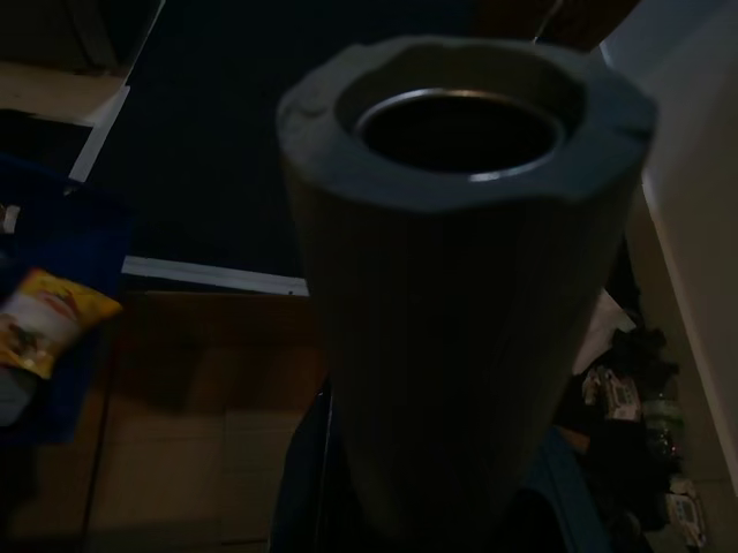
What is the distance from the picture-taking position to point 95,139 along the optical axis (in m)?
0.86

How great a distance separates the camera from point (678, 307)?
82.4 cm

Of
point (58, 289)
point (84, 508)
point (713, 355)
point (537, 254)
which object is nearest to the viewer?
point (537, 254)

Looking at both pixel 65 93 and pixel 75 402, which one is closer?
pixel 75 402

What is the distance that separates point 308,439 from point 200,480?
0.64 meters

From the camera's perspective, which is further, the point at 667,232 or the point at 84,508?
the point at 667,232

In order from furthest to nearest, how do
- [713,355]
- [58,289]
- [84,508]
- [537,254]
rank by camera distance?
1. [713,355]
2. [84,508]
3. [58,289]
4. [537,254]

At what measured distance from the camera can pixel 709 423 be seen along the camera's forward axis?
2.397ft

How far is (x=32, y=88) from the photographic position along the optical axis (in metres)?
0.89

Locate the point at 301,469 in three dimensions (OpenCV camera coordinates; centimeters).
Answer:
(-1.0, 2.9, 6.8)

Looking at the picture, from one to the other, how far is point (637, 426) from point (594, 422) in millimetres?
76

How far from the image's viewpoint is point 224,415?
655 millimetres

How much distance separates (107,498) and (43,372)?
245mm

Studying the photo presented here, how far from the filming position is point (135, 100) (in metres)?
0.92

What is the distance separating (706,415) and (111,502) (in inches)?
34.56

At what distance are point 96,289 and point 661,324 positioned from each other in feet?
2.98

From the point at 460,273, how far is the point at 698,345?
93.0cm

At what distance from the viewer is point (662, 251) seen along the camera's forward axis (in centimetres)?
88.2

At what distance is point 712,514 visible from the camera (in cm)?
70.4

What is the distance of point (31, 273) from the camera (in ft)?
1.53

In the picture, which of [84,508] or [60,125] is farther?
[60,125]

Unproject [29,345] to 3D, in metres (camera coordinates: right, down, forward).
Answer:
(-0.314, 0.067, 0.429)

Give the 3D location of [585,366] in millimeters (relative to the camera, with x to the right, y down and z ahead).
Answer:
(381, 166, 816)
